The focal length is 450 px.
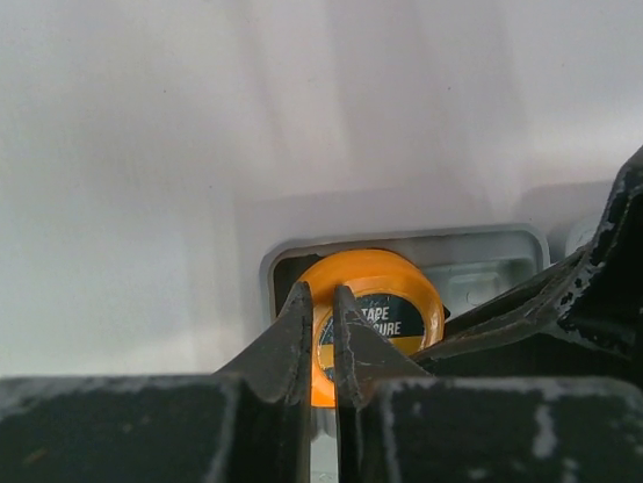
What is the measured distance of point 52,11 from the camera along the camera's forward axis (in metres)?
0.152

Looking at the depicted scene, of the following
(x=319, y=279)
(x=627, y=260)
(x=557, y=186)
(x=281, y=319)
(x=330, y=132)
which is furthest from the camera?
(x=557, y=186)

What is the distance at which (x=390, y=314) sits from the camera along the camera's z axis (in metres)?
0.154

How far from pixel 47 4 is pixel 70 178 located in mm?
58

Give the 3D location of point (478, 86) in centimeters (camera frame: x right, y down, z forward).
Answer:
(6.5, -6.4, 18.6)

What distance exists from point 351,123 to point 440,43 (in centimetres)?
5.1

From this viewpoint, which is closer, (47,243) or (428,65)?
(47,243)

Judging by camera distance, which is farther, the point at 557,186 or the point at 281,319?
the point at 557,186

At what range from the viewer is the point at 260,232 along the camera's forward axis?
0.560ft

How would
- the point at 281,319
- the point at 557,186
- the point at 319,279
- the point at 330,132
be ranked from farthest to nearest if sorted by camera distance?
the point at 557,186 > the point at 330,132 > the point at 319,279 > the point at 281,319

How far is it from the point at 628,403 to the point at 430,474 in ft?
0.051

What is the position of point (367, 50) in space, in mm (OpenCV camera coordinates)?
(18, -74, 175)

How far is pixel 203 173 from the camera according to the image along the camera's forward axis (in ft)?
0.542

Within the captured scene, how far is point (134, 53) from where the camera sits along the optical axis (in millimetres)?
158

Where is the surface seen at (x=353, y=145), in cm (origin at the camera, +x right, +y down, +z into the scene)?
(1.2, -3.7, 17.6)

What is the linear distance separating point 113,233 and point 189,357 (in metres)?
0.052

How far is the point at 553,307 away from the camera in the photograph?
0.107 meters

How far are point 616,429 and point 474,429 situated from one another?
10mm

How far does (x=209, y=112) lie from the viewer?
0.164 meters

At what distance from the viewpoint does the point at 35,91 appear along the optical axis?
152 millimetres

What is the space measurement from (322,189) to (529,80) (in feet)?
0.337

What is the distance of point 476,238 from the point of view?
0.189 meters

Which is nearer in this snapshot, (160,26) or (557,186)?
(160,26)
